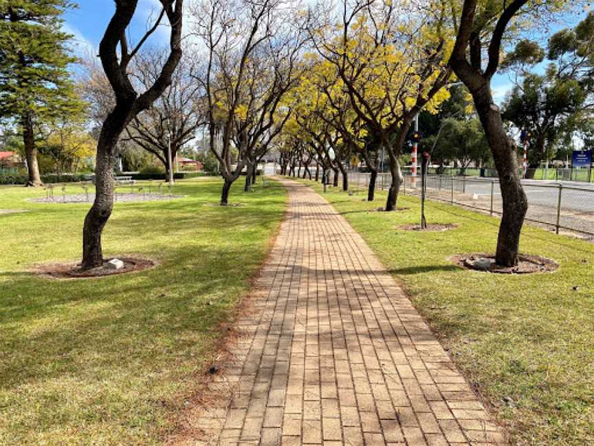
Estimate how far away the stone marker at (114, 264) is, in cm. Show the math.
Edge pixels: (108, 261), (124, 267)
True size across the view ≈ 29.1 cm
Size in the image = √((124 − 108)² + (267 − 261)²) = 17 px
Focal length ≈ 440 px
Depth = focal length × true size ÷ size in the image = 440 × 29.1 ÷ 17 = 753.2 cm
